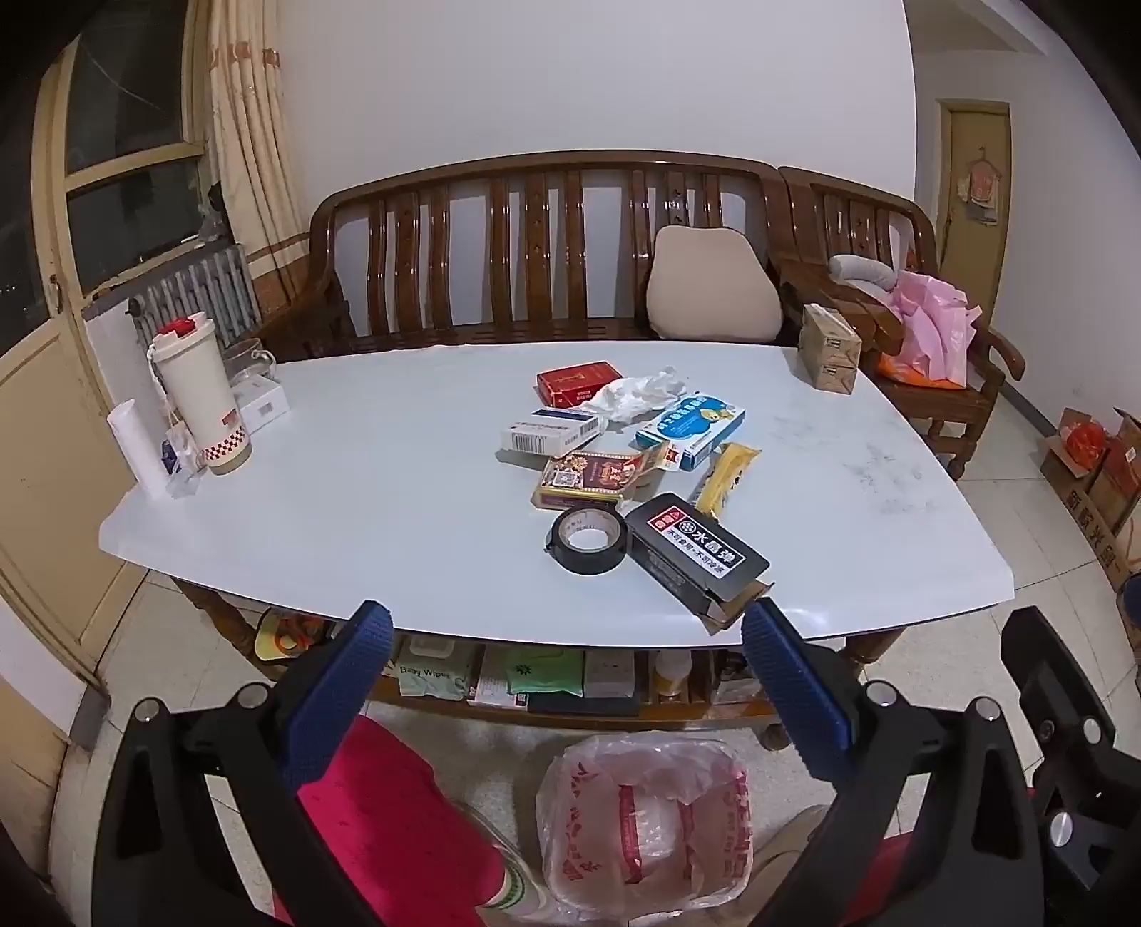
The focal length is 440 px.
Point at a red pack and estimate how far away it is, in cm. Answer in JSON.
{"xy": [578, 382], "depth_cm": 47.3}
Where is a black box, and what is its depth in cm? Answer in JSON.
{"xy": [696, 550], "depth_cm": 27.2}
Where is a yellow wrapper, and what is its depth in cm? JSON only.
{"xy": [724, 478], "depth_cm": 32.4}
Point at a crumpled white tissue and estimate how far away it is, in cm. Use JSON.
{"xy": [639, 393], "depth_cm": 44.3}
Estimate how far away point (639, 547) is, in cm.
29.0
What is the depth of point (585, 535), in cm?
32.4
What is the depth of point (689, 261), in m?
1.13
